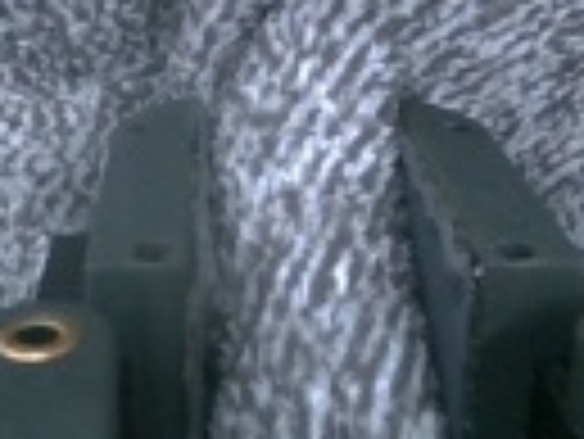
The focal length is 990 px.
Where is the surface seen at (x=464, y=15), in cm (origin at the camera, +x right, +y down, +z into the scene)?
(1.6, -2.0, 9.4)

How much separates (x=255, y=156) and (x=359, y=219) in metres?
0.011

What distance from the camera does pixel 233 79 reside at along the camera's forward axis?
9.2 centimetres

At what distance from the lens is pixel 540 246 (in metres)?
0.074

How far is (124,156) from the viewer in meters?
0.085

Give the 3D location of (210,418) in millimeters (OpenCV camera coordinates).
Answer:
(-7, 15, 78)

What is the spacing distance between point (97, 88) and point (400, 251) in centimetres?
3.7

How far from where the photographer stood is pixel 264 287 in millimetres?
80

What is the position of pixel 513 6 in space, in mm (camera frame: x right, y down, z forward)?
(21, -20, 95)

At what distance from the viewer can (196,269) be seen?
0.075m

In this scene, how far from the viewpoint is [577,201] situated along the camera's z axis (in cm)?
9.0

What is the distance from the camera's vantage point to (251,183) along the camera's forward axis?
85 millimetres

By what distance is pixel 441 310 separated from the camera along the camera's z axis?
78 mm

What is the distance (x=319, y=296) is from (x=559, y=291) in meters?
0.018

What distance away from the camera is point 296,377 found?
77 mm

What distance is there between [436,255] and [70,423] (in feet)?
0.104
